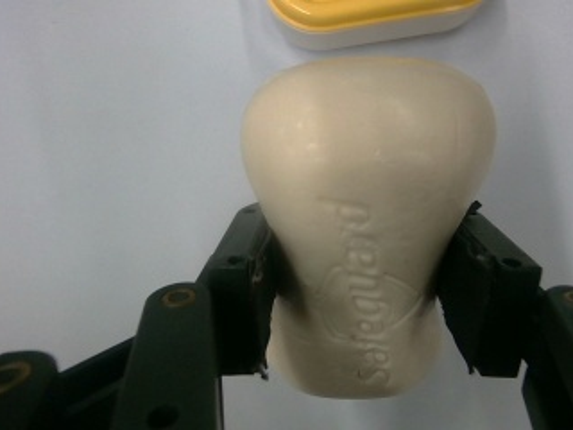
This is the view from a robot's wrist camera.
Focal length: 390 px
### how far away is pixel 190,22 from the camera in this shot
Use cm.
roughly 18.6 centimeters

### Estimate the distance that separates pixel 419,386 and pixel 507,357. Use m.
roughly 0.128 meters

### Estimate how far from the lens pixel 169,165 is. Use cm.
roughly 18.9 centimeters

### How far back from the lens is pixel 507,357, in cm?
roughly 7.0 centimeters

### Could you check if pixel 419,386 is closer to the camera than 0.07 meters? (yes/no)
no

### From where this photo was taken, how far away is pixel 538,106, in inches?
roughly 6.9 inches

